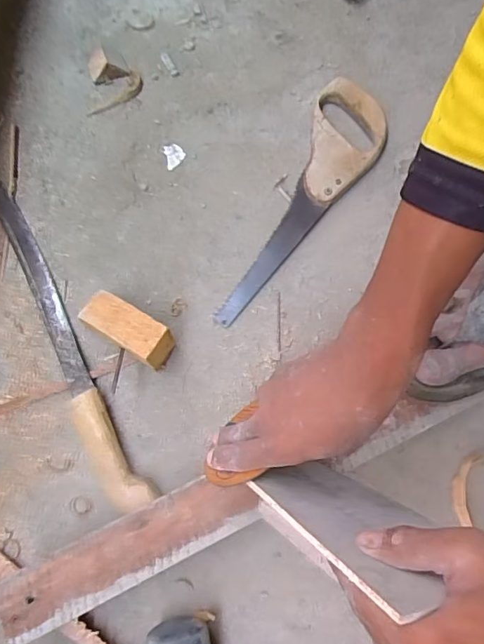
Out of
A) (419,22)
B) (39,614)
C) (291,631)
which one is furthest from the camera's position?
(419,22)

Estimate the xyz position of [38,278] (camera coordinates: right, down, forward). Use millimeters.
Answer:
(-233, -50, 539)

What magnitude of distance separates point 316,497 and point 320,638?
21.9 cm

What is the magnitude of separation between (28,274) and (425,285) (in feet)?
1.456

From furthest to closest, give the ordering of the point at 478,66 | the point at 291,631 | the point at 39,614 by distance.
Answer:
1. the point at 291,631
2. the point at 39,614
3. the point at 478,66

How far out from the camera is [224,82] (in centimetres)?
59.2

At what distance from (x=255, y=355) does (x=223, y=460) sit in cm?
16.7

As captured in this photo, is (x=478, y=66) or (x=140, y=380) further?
(x=140, y=380)

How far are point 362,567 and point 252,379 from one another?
27.5cm

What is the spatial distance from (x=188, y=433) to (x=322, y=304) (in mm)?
203

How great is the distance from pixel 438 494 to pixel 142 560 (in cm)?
29.6

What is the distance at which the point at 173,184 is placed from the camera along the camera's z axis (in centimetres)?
56.3

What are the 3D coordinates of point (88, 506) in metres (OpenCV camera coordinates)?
(-0.158, 0.191, 0.478)

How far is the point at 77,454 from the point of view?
1.618 feet

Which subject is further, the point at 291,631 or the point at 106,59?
the point at 106,59

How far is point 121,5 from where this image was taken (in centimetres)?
63.5

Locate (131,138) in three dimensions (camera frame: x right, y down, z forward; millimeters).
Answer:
(-133, -221, 572)

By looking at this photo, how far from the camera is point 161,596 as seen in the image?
458 mm

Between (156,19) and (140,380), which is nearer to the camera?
(140,380)

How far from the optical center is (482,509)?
0.471m

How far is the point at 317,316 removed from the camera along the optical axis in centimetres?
52.1

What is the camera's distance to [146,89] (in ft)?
1.941

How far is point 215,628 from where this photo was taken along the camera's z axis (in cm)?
44.9
